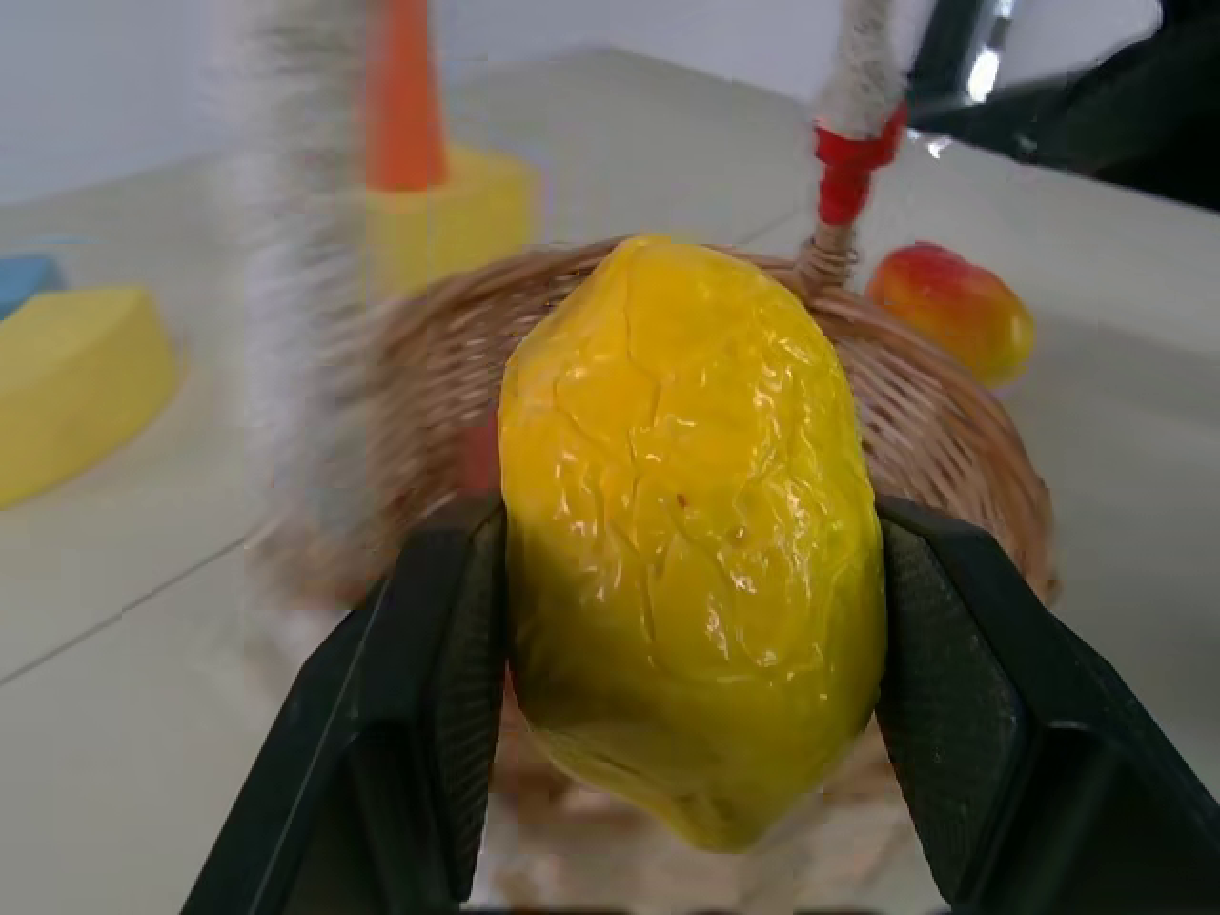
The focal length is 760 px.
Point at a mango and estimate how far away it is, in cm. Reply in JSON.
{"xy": [952, 307], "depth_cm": 36.1}
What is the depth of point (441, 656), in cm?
6.5
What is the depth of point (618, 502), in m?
0.080
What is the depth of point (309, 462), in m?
0.094
